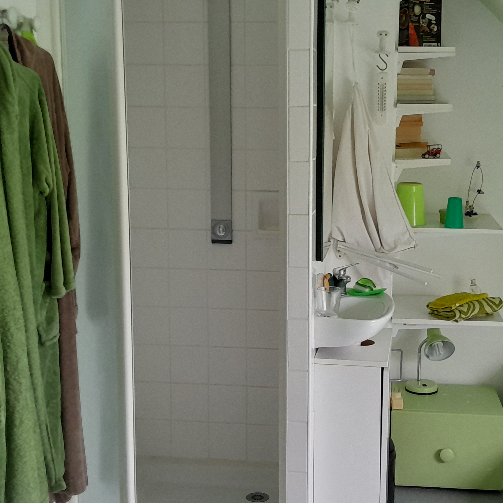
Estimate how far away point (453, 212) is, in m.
2.986
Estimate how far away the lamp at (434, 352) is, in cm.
341.3
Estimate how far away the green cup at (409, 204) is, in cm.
308.3
